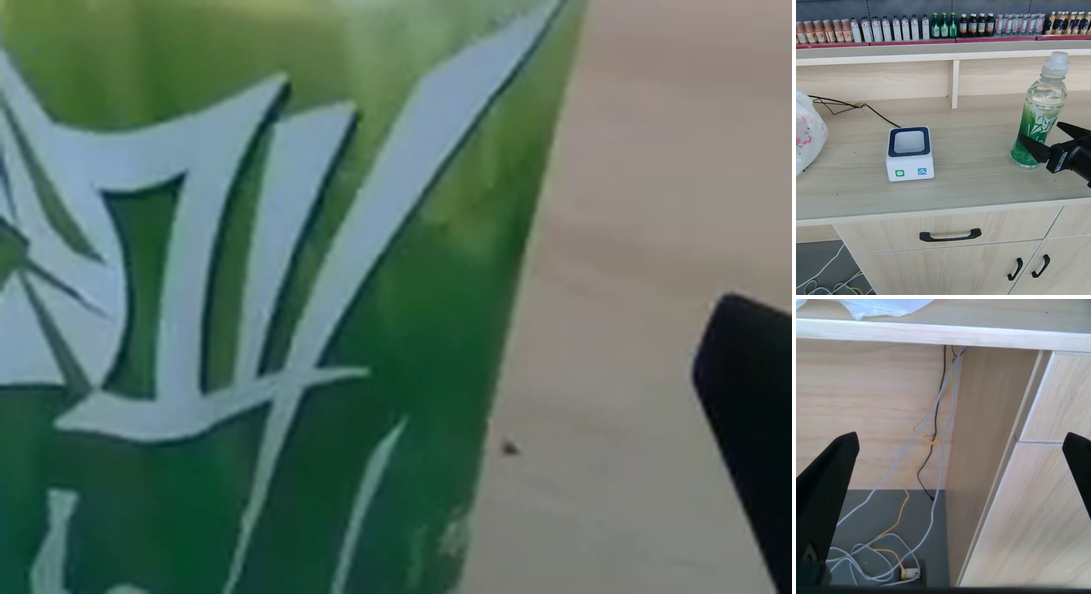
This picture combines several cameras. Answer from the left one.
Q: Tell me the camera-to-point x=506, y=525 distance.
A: Approximately 25.3 centimetres.
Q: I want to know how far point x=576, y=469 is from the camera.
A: Approximately 26.7 centimetres.
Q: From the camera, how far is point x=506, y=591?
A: Approximately 24.1 centimetres.
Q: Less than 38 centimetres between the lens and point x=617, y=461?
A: Yes.
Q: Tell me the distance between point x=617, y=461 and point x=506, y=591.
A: Approximately 4.2 centimetres.
